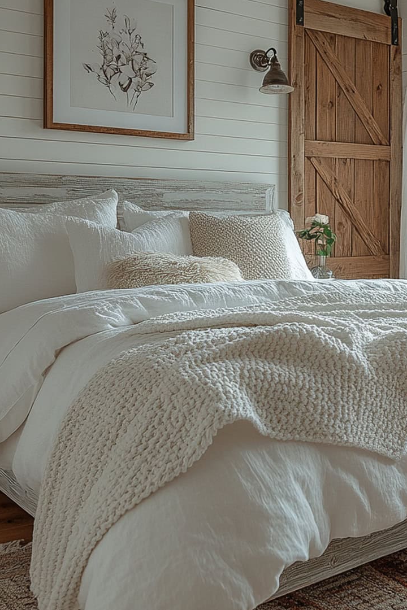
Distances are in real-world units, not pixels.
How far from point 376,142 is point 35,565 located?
3705 millimetres

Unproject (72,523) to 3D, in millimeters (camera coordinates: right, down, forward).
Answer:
(-255, 426, 1611)

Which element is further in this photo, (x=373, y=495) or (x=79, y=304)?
(x=79, y=304)

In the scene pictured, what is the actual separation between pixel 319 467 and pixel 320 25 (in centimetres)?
341

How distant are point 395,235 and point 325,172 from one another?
2.24 feet

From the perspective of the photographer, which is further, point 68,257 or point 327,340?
point 68,257

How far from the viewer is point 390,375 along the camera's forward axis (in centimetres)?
184

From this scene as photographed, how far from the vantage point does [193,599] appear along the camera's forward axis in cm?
138

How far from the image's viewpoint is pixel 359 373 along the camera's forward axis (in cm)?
177

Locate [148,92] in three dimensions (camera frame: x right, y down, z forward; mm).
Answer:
(-262, -1022, 3804)

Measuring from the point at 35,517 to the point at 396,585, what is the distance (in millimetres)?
901

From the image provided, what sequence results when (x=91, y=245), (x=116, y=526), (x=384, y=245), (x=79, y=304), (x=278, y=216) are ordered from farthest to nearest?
(x=384, y=245) > (x=278, y=216) > (x=91, y=245) > (x=79, y=304) > (x=116, y=526)

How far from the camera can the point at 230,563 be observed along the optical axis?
4.68 ft

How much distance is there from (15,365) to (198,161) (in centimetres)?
210

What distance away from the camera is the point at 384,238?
4868mm

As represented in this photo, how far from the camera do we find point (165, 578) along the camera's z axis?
4.54 ft

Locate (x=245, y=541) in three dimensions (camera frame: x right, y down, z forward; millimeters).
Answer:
(76, 421, 1453)

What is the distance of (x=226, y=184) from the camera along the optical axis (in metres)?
4.09

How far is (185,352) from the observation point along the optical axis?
5.71 ft

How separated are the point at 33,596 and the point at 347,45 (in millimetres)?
3639

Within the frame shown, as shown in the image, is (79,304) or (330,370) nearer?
(330,370)

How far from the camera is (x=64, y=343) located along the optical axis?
2.10m

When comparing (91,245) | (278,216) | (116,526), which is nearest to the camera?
(116,526)
